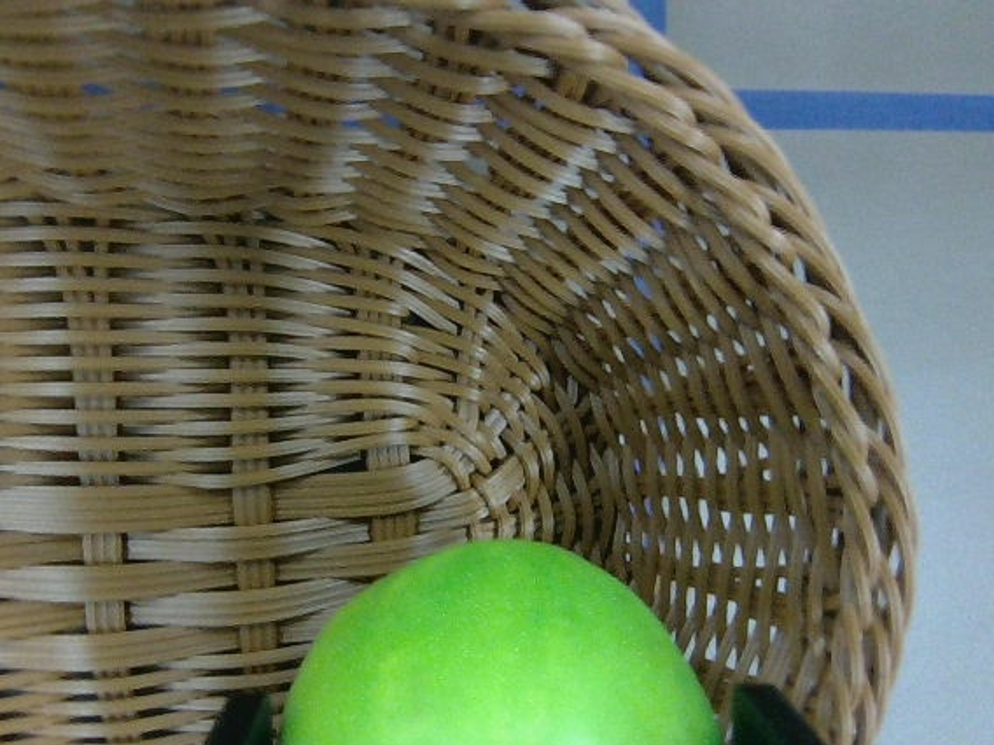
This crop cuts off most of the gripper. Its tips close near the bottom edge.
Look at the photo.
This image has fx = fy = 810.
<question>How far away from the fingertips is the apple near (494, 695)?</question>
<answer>About 1.1 in.</answer>
